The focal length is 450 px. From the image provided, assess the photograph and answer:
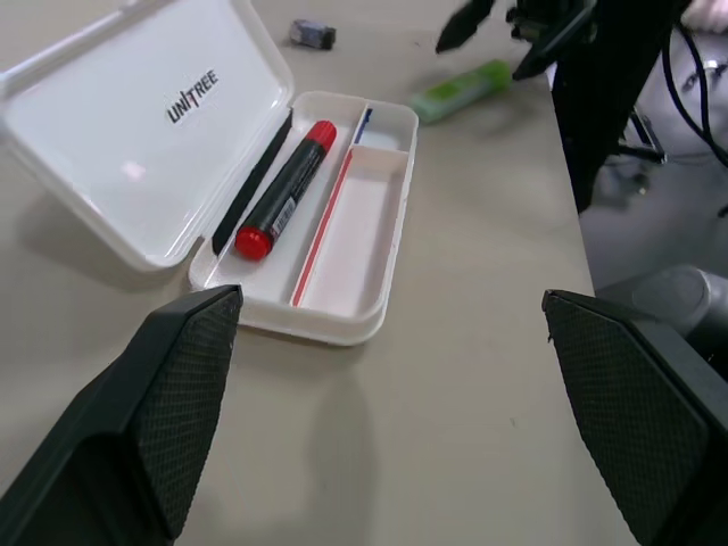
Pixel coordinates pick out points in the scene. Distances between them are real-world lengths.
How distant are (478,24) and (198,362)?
0.368 meters

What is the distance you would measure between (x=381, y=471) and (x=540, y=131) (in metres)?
0.286

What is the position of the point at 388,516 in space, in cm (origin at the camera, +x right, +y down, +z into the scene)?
(0.8, 7.9, 14.6)

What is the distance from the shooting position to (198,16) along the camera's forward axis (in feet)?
0.737

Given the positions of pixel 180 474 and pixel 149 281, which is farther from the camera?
pixel 149 281

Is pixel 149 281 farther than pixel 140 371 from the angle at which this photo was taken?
Yes

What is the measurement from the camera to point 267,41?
0.892 ft

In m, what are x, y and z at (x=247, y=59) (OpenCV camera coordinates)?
(-0.067, -0.126, 0.260)

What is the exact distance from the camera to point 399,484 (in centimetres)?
15.3

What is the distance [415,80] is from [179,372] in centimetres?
34.9

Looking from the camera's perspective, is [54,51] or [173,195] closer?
[54,51]

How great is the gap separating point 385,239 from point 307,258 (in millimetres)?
45

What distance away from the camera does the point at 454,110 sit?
1.069 ft

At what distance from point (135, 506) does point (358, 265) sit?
16.9 cm

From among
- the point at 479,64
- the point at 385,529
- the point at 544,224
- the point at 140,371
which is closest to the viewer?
the point at 140,371

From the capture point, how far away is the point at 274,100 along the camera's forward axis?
0.281 metres

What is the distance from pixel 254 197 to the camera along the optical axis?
24.2cm

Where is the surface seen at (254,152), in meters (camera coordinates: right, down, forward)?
(-0.061, -0.068, 0.250)

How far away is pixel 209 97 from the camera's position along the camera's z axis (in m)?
0.223

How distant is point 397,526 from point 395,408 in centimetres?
4.2

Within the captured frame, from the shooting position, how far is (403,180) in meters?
0.260

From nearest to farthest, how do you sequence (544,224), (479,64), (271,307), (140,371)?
(140,371) → (271,307) → (544,224) → (479,64)

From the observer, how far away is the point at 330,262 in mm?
224
